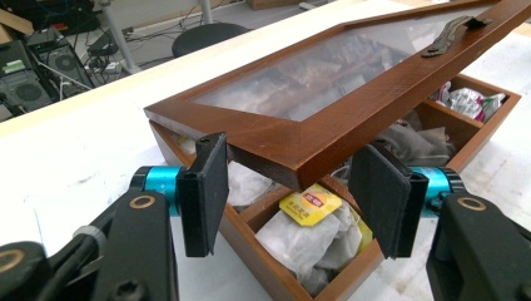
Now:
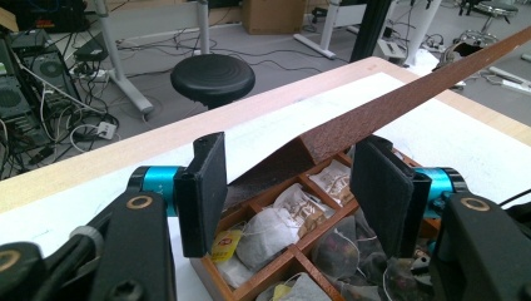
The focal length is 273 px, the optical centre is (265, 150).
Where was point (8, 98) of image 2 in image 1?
[29, 92]
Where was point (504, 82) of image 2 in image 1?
out of view
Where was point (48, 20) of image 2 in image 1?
[61, 23]
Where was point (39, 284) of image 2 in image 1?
on the gripper
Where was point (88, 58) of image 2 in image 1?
[100, 53]
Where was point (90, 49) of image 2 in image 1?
[102, 44]
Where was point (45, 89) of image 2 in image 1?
[62, 81]
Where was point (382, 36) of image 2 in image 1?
out of view
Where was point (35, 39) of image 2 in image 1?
[47, 35]
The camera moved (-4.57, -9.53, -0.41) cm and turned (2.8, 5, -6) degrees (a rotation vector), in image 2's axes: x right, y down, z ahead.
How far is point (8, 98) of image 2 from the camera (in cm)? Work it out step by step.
Match in image 1: (29, 92)
Lens distortion: small
With the camera's turn undone = (29, 92) rotated by (-2.8, -5, 6) degrees = (-5, 74)
Disparity in y = 74 - 98 = -24 px
Pixels from centre = 74 - 150 = -76 px
Depth = (focal length · move down - pixels from centre · move ahead) / disparity = (273 · (-9.53) - (-76) · (-0.41)) / (-24) = (-2601.69 - 31.16) / (-24) = -2632.85 / (-24) = 109.7 cm
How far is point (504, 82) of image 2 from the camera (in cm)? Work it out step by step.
Match in image 1: out of view, so can't triangulate
Depth ≈ 232.1 cm
